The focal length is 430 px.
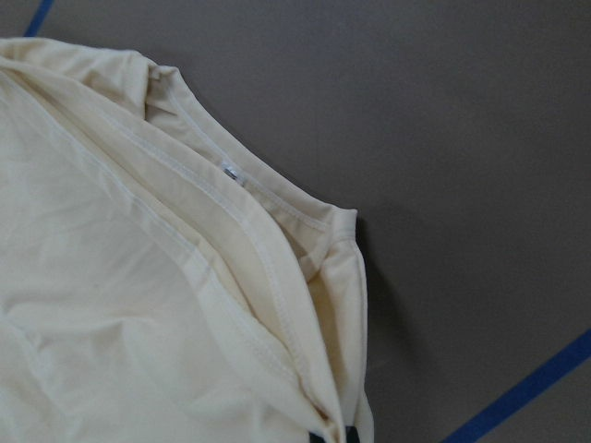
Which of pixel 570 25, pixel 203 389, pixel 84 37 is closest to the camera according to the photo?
pixel 570 25

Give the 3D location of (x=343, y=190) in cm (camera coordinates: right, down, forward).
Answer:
(2.6, -1.6, 23.7)

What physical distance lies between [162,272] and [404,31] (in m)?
0.20

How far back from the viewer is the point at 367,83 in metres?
0.23

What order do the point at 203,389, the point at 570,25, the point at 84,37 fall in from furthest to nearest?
1. the point at 84,37
2. the point at 203,389
3. the point at 570,25

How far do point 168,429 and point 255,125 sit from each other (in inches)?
7.97

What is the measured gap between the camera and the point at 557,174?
202 millimetres

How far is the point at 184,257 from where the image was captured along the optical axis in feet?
0.88

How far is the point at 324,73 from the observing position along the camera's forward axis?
23.7cm

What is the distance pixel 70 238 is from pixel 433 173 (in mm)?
248

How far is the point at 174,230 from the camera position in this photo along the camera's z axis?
27.0 cm

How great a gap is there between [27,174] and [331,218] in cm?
23.3

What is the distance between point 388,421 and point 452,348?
0.184 ft

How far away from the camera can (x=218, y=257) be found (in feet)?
0.85

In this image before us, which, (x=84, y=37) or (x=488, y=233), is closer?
(x=488, y=233)

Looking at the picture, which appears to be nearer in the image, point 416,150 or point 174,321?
point 416,150

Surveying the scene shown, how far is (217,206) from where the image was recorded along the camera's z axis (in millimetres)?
258

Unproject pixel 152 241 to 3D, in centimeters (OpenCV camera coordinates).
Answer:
(-9.3, 1.4, 27.7)

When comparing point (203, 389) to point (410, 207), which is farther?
point (203, 389)

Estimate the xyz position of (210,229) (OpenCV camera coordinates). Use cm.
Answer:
(-5.3, 0.6, 26.3)

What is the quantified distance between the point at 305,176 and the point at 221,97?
0.07 meters

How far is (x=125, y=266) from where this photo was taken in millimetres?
286

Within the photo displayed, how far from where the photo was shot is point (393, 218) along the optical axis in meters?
0.23
